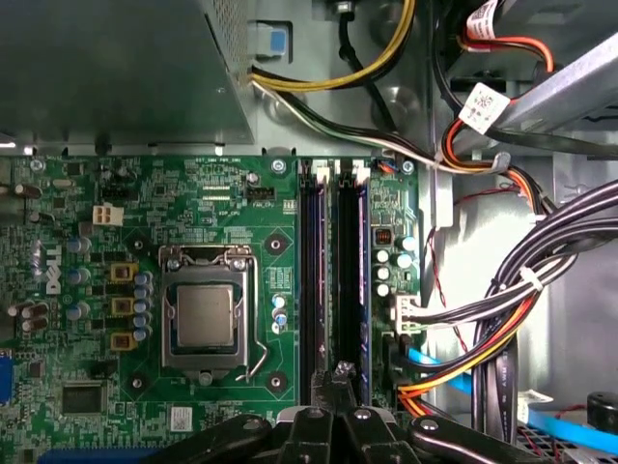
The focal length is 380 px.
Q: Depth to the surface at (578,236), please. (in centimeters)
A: That's 15.5 cm.
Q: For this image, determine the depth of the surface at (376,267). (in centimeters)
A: 20.6 cm or so.
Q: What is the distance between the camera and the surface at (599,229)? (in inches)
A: The depth is 5.8 in.
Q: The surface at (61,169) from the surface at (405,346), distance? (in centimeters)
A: The distance is about 20.9 cm.
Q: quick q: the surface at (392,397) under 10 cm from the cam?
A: nope
